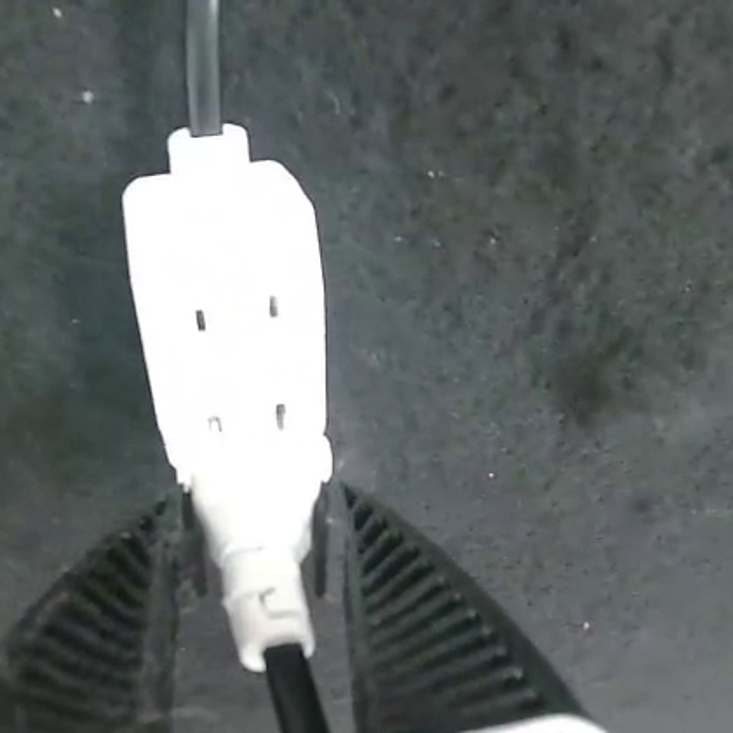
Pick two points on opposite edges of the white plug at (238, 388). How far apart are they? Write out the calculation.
Physical size ≈ 7.5 cm
Endpoints: (210, 136), (267, 647)
Size in the image = √((267 - 210)² + (647 - 136)²) = 514 px
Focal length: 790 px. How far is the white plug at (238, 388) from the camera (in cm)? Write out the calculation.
Depth = focal length × physical size / size in the image = 790 × 7.5 / 514 = 11.5 cm
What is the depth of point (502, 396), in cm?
17.1
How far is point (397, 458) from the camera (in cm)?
17.5
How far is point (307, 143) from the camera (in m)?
0.13
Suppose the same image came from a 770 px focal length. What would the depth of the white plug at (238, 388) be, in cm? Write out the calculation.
Depth = focal length × physical size / size in the image = 770 × 7.5 / 514 = 11.2 cm
